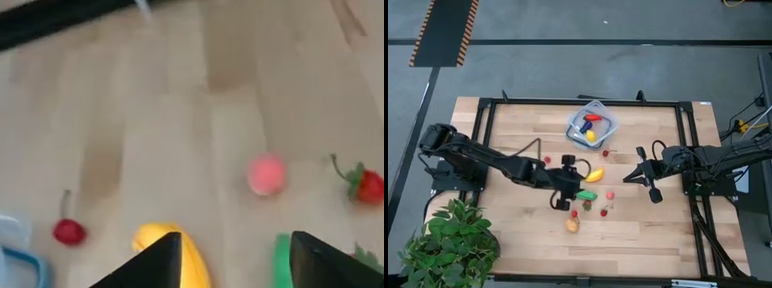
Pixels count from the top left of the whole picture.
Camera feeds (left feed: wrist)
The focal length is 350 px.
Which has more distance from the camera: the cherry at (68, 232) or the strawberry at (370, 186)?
the cherry
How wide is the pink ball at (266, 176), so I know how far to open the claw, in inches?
Maybe 1.1 inches.
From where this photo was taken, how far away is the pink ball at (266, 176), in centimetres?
26.5 centimetres or so.
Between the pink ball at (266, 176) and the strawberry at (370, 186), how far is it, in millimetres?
Straight line: 74 millimetres.
